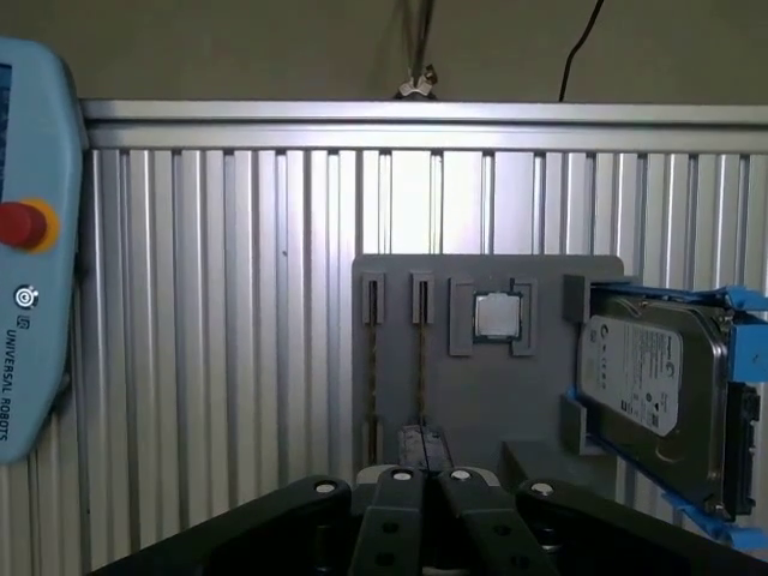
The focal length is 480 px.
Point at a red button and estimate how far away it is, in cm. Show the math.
Location: (22, 222)
Opposite edges: (23, 204), (23, 247)
Apparent size = 247 - 204 = 43 px
True size ≈ 2.8 cm
Depth = focal length · true size / apparent size = 480 · 2.8 / 43 = 31.3 cm
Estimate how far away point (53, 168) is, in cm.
32.0
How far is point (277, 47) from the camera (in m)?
1.039
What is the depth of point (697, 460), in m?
0.229
